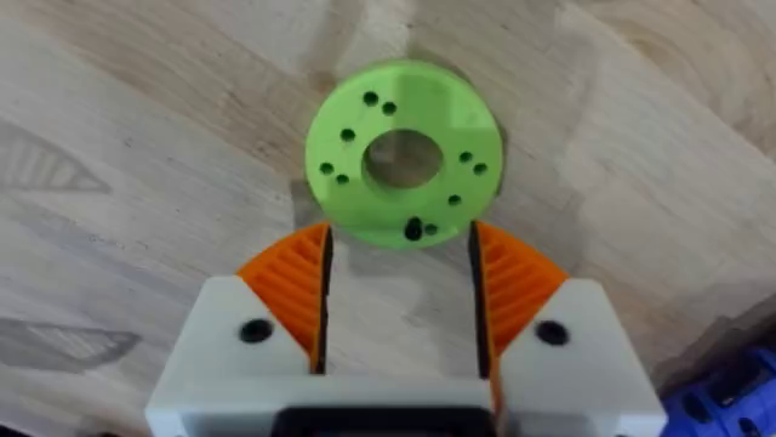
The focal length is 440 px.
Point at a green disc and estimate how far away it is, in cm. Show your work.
Location: (405, 96)
Opposite edges: (306, 154), (501, 154)
Size in the image = 501 − 306 = 195 px
True size ≈ 8.5 cm
Depth = focal length × true size / size in the image = 440 × 8.5 / 195 = 19.2 cm
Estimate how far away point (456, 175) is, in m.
0.20
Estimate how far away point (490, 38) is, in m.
0.19
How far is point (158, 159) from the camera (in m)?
0.22
